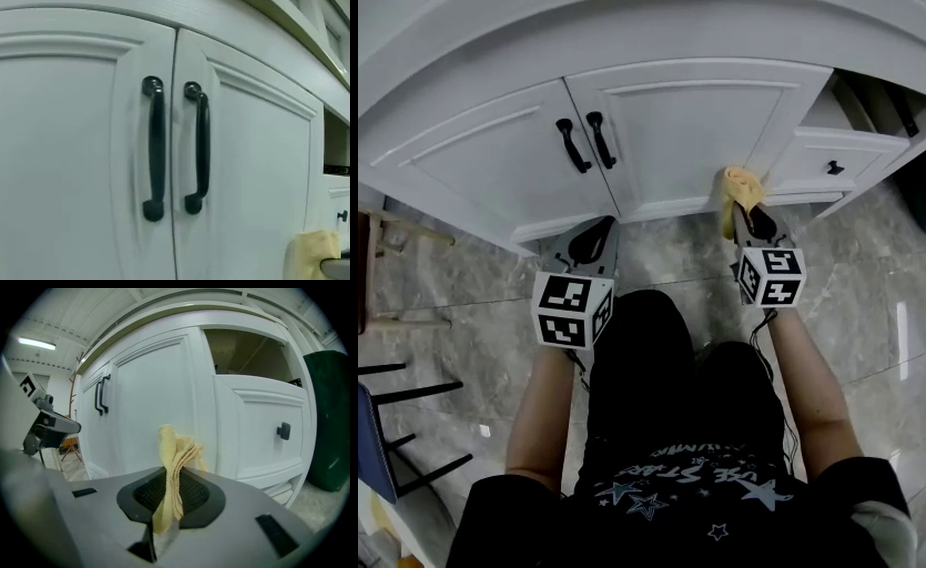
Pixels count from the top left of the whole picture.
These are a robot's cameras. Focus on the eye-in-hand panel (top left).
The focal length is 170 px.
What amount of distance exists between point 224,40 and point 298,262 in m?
0.337

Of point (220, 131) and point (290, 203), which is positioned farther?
point (290, 203)

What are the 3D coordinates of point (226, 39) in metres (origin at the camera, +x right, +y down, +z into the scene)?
(0.054, -0.123, 0.201)

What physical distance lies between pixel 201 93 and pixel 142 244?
0.141 m

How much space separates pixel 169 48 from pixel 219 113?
0.081 m

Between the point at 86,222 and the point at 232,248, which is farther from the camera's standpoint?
the point at 232,248

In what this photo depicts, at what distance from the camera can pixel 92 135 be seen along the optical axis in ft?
0.475

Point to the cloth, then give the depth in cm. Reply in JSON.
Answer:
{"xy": [310, 262], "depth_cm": 16.4}

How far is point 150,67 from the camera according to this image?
0.547ft

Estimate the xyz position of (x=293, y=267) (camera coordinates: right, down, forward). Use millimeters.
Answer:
(189, 205, 186)

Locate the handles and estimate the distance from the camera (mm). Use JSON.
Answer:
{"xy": [157, 147], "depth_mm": 133}

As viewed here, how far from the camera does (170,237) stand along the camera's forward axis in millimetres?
145

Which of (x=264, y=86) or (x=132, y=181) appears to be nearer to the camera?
(x=132, y=181)

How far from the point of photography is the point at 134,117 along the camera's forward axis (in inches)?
6.12

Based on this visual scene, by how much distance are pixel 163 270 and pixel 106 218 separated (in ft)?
0.238

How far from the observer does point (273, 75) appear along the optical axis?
224 mm

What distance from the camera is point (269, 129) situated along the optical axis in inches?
8.37

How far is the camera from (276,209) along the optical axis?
0.199 m

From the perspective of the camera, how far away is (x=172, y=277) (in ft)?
0.450
